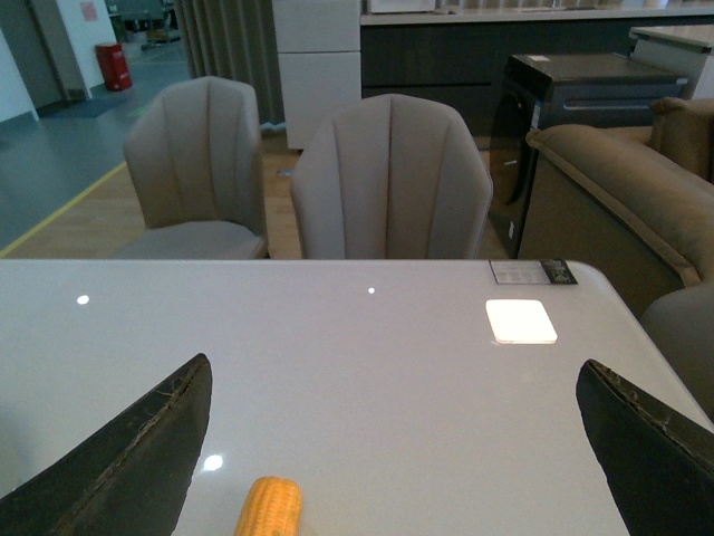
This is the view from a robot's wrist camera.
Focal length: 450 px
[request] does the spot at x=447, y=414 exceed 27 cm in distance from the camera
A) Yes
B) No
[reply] A
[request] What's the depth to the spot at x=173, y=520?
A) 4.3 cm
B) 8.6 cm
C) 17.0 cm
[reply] B
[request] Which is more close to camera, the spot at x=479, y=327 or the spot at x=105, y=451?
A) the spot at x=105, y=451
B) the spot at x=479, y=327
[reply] A
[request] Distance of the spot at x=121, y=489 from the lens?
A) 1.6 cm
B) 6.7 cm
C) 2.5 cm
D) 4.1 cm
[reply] B
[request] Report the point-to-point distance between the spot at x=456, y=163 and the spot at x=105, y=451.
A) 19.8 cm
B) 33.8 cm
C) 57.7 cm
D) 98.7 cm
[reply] D
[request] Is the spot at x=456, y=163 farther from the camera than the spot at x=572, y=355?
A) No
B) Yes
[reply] B
